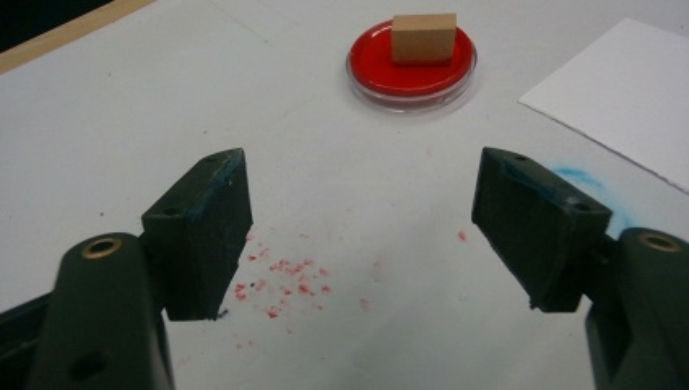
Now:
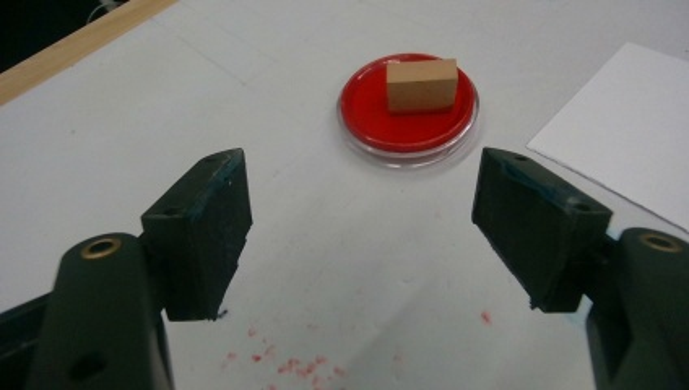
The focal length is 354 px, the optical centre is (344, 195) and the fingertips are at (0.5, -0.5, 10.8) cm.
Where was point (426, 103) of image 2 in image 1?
[427, 54]
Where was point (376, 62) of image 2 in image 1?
[385, 22]
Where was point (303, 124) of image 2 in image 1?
[315, 75]
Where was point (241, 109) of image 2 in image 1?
[260, 62]
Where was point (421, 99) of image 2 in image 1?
[423, 50]
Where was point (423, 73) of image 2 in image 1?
[425, 24]
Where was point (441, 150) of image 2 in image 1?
[439, 96]
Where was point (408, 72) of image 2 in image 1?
[412, 24]
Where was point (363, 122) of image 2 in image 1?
[369, 71]
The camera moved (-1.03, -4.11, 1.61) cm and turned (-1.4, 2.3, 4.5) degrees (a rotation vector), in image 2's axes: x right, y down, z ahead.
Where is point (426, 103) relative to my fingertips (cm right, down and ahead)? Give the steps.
Match in image 1: (427, 54)
Lens distortion: small
With the camera's turn undone = (427, 54) rotated by (1.4, -2.3, -4.5) degrees = (401, 39)
Parallax in y = 39 - 103 = -64 px
Pixels from centre = 39 - 195 = -156 px
Depth = (focal length * move down - pixels from centre * move ahead) / parallax = (354 * (-4.11) - (-156) * 1.61) / (-64) = (-1454.94 - (-251.16)) / (-64) = -1203.78 / (-64) = 18.8 cm
Right of the camera = (x - centre x) * depth / focal length = (426 - 344) * 18.8 / 354 = 4.4 cm
Down from the camera = (y - centre y) * depth / focal length = (103 - 195) * 18.8 / 354 = -4.9 cm
Offset = (right, down, depth) - fingertips = (4.4, -4.9, 18.8) - (0.5, -0.5, 10.8) = (3.9, -4.4, 8.0) cm
Between the fingers? no
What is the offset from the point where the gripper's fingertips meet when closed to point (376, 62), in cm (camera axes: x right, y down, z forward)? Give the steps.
Match in image 1: (385, 22)
Lens distortion: small
With the camera's turn undone = (385, 22) rotated by (1.4, -2.3, -4.5) degrees = (357, 10)
Parallax in y = 10 - 62 = -52 px
Pixels from centre = 10 - 195 = -185 px
Depth = (focal length * move down - pixels from centre * move ahead) / parallax = (354 * (-4.11) - (-185) * 1.61) / (-52) = (-1454.94 - (-297.85)) / (-52) = -1157.09 / (-52) = 22.3 cm
Right of the camera = (x - centre x) * depth / focal length = (376 - 344) * 22.3 / 354 = 2.0 cm
Down from the camera = (y - centre y) * depth / focal length = (62 - 195) * 22.3 / 354 = -8.4 cm
Offset = (right, down, depth) - fingertips = (2.0, -8.4, 22.3) - (0.5, -0.5, 10.8) = (1.5, -7.9, 11.5) cm
Between the fingers? no
